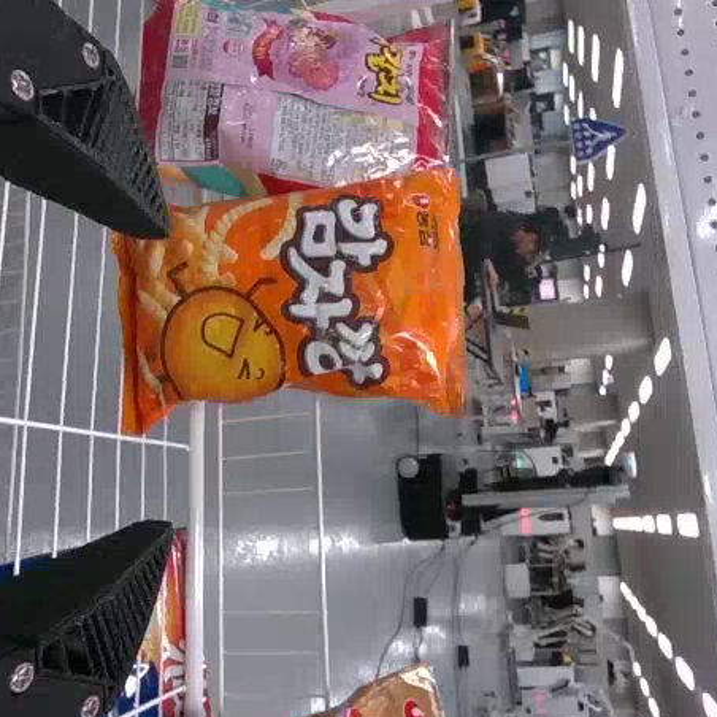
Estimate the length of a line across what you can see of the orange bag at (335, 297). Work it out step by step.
True size ≈ 22.0 cm
Edges: (120, 311), (462, 290)
Size in the image = √((462 - 120)² + (311 - 290)²) = 343 px
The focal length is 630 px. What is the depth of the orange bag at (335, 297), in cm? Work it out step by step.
Distance = focal length · true size / size in the image = 630 · 22.0 / 343 = 40.4 cm
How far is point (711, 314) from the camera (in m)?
0.381
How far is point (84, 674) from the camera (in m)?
0.127
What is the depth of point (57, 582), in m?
0.132
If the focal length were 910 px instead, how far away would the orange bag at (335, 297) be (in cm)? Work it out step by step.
Distance = focal length · true size / size in the image = 910 · 22.0 / 343 = 58.4 cm
